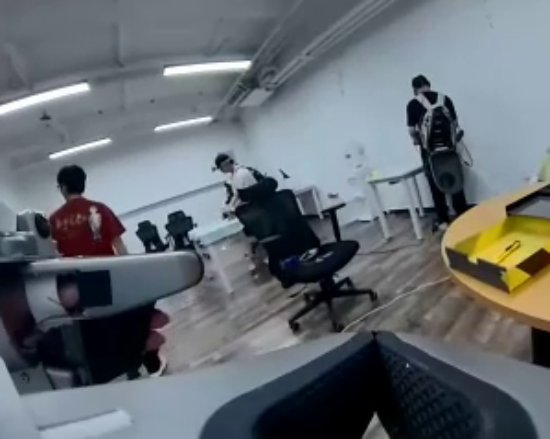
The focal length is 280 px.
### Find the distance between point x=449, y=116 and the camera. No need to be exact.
about 2.1 m

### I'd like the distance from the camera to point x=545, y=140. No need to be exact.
about 1.7 m

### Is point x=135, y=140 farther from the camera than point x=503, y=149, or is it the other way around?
point x=135, y=140

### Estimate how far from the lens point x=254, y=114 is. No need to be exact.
about 7.2 m

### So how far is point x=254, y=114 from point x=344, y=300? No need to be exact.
about 6.2 m

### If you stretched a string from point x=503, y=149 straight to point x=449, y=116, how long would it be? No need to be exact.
about 0.8 m

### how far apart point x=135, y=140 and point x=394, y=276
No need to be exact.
about 6.4 m

